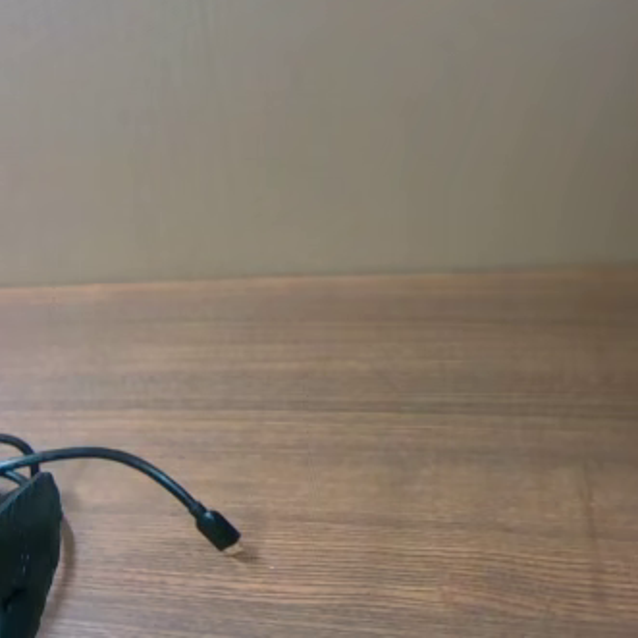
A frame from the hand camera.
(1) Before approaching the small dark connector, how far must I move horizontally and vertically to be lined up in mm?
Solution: left: 79; down: 173
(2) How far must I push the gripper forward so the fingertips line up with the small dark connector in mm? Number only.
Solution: 169
